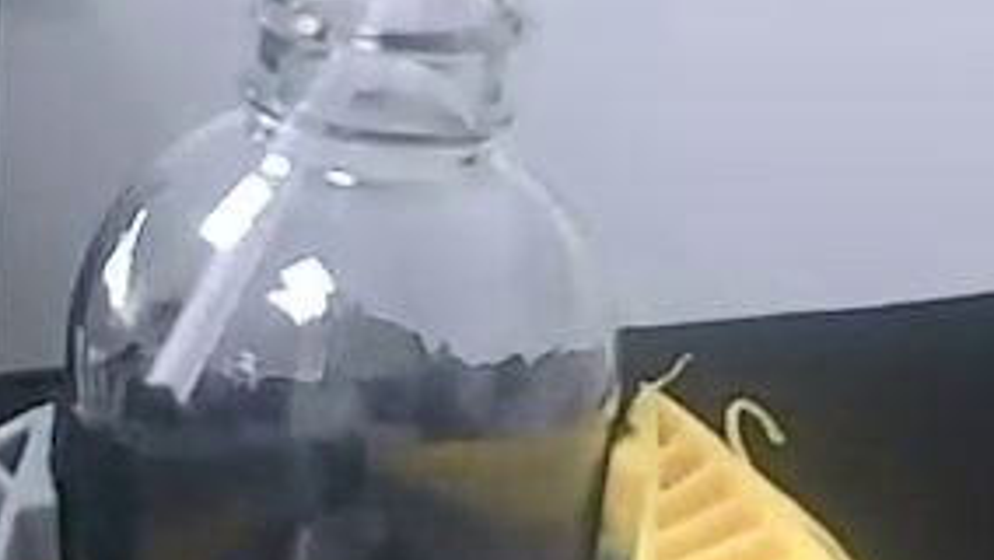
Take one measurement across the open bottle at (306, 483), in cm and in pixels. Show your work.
True span ≈ 4.1 cm
Opposite edges: (53, 472), (595, 496)
Span in pixels = √((595 − 53)² + (496 − 472)²) = 543 px
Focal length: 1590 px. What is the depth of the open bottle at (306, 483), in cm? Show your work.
Distance from the camera = focal length × true span / span in pixels = 1590 × 4.1 / 543 = 12.0 cm
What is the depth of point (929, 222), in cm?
99.1
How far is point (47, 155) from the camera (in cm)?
192.2
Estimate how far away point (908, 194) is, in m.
1.00
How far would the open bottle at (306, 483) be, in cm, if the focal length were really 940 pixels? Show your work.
Distance from the camera = focal length × true span / span in pixels = 940 × 4.1 / 543 = 7.1 cm
